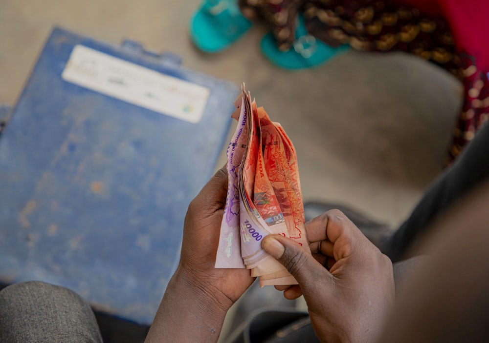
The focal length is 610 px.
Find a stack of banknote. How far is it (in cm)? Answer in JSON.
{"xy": [259, 194], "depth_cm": 46.2}
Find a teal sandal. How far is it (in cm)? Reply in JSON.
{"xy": [299, 50], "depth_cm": 100.2}
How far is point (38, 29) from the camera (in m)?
0.968
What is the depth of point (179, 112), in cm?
69.1
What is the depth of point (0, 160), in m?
0.641
